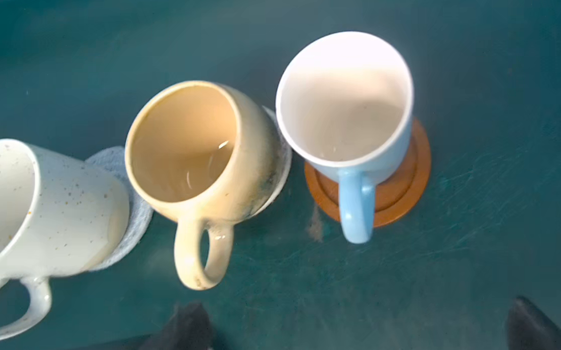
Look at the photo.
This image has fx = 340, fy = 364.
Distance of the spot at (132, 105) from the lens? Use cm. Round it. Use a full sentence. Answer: The camera sees the spot at (132, 105) at a depth of 40 centimetres.
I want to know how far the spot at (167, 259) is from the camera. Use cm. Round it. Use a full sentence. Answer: Along the camera's viewing axis, the spot at (167, 259) is 34 centimetres out.
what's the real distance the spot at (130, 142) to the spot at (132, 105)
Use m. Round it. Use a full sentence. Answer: The spot at (132, 105) lies at a distance from the spot at (130, 142) of about 0.16 metres.
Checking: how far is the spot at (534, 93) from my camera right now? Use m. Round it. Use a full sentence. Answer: In this image, the depth of the spot at (534, 93) is roughly 0.25 metres.
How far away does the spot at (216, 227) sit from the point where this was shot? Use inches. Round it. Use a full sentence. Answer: The camera sees the spot at (216, 227) at a depth of 10 inches.
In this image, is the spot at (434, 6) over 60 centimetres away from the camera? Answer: no
